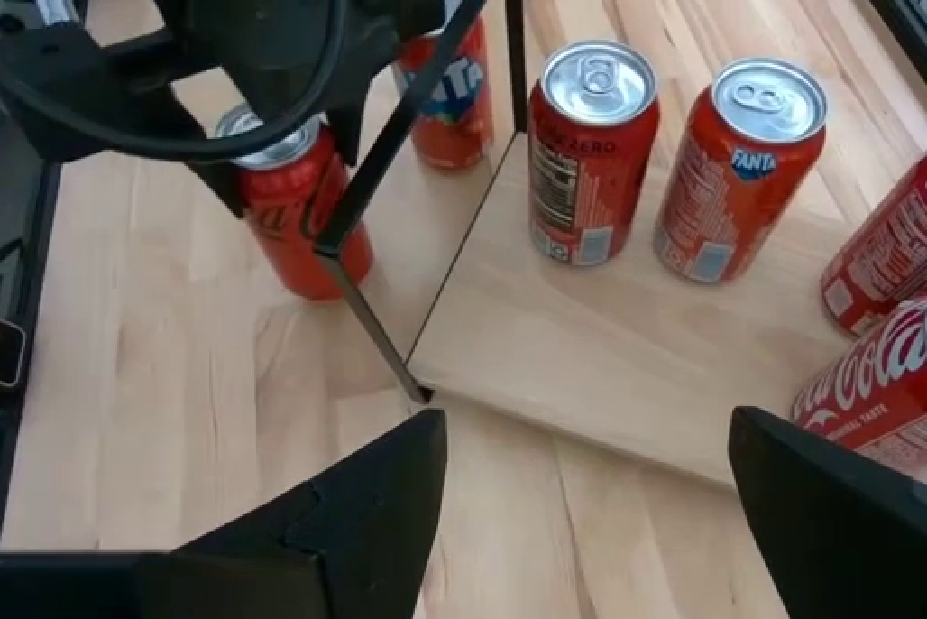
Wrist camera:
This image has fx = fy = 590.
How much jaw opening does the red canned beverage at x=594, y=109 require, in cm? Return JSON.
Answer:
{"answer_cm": 6.1}
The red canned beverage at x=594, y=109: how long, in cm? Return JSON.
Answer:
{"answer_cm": 12.5}
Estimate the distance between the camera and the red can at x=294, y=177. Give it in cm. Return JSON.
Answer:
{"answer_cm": 30.4}
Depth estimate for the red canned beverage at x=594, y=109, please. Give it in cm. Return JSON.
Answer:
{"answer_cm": 27.2}
